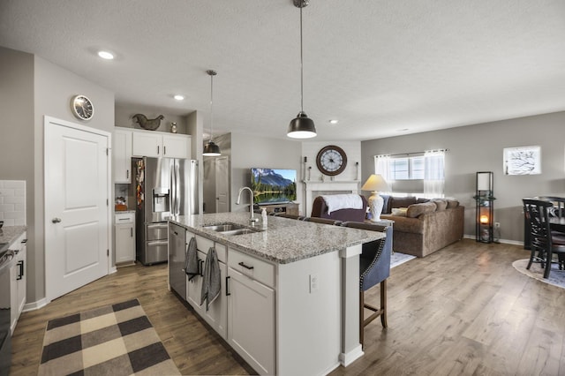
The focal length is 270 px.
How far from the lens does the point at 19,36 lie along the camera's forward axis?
2.39 meters

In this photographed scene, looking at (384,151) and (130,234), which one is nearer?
(130,234)

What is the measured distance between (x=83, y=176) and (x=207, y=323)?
2453mm

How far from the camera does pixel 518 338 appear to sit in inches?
85.7

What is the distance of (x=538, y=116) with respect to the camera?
17.0 feet

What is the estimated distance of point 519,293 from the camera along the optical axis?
3.04 metres

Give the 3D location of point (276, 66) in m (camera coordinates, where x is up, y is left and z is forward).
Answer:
(1.37, 0.06, 3.00)

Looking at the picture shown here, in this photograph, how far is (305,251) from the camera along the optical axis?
160 cm

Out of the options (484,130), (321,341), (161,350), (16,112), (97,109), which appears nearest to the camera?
(321,341)

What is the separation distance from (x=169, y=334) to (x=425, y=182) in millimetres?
6574

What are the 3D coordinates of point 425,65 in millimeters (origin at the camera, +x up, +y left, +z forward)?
(1355, -1580, 2943)

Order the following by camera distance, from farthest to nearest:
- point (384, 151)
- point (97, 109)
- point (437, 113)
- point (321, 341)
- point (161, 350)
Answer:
point (384, 151) → point (437, 113) → point (97, 109) → point (161, 350) → point (321, 341)

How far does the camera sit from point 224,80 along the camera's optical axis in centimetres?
341

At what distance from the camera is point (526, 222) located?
504 cm

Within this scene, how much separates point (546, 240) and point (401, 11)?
3.57 meters

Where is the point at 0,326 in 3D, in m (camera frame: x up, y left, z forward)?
(-0.79, 1.61, 1.52)

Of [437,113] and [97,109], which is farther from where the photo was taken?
[437,113]

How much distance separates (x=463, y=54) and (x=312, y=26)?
163cm

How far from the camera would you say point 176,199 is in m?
4.29

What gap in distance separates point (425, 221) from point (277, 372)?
393 centimetres

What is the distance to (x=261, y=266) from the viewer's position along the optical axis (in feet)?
5.31

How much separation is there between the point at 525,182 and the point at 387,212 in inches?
111

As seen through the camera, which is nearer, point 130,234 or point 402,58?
point 402,58
